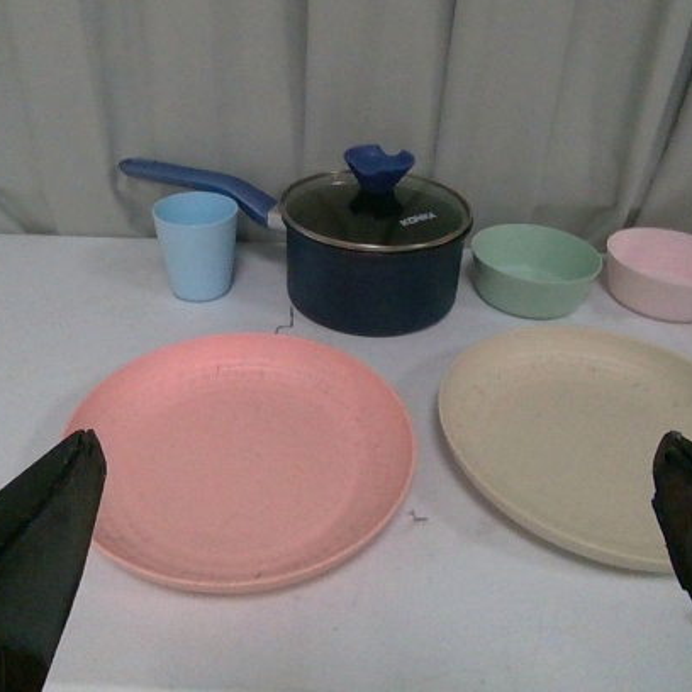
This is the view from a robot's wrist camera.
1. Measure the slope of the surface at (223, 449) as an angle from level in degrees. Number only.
1
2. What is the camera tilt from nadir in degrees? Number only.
55
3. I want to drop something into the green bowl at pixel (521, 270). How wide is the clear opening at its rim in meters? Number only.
0.11
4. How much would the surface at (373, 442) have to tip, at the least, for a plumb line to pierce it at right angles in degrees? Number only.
27
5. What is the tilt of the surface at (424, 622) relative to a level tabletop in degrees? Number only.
0
